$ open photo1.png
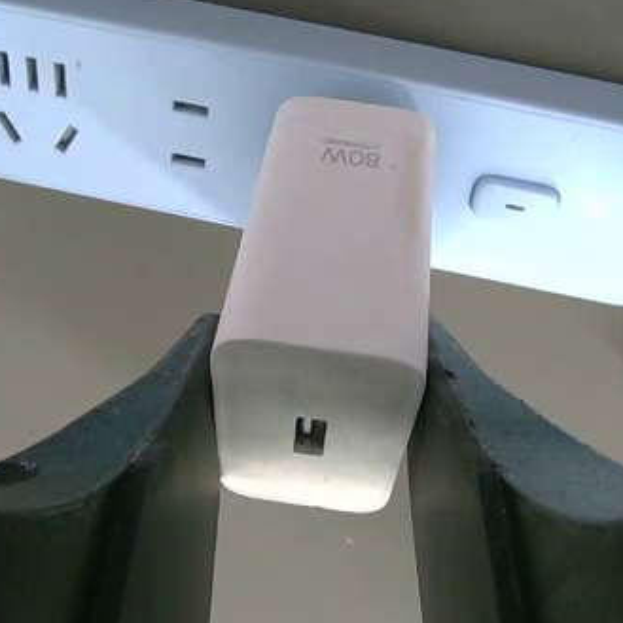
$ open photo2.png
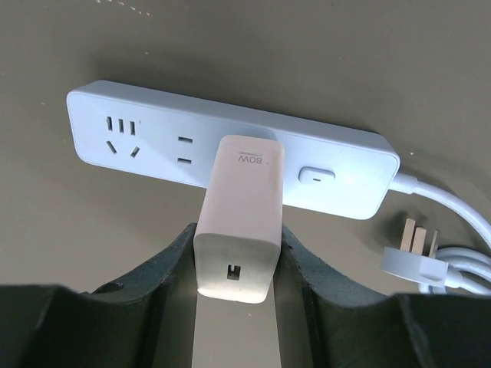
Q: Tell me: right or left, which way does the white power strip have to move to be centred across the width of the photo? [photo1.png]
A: Right.
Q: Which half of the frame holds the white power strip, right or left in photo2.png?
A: Left.
